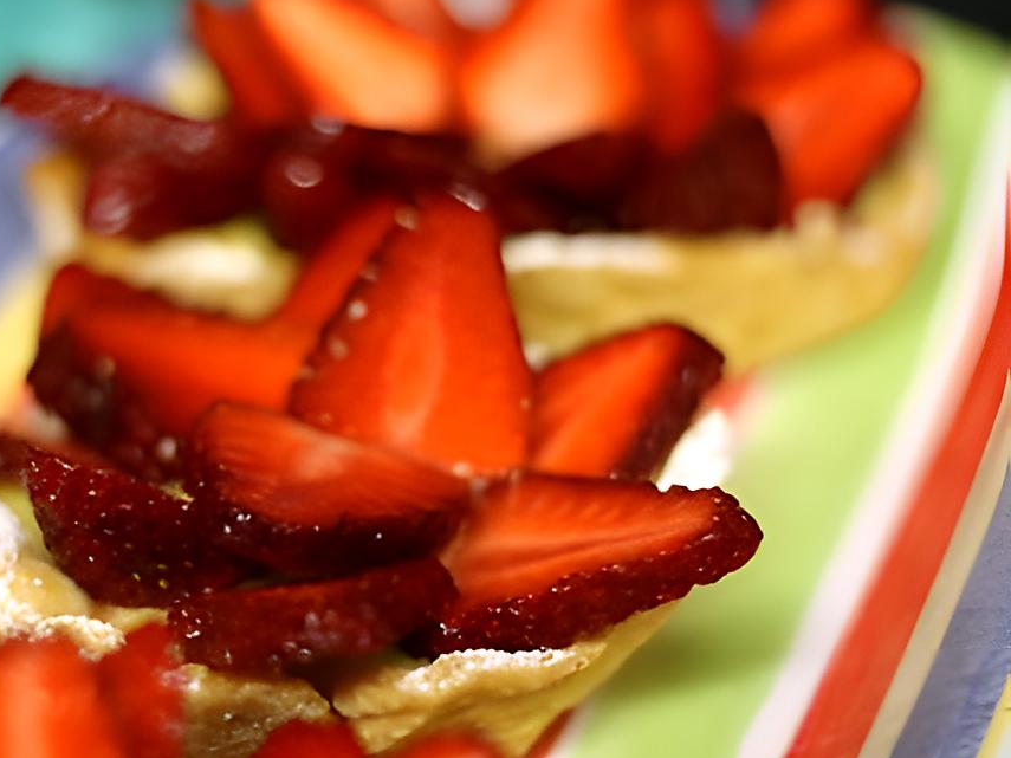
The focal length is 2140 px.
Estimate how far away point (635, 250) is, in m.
0.26
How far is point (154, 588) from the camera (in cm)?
21.6
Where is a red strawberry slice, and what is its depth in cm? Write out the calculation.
Pixel: (584, 557)
Edges: (459, 588), (749, 517)
Span in the image = sqrt((749 - 459)**2 + (588 - 517)**2) = 299 px
Physical span ~ 2.9 cm
Distance = focal length * physical span / span in the image = 2140 * 2.9 / 299 = 20.8 cm
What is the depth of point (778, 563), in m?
0.25
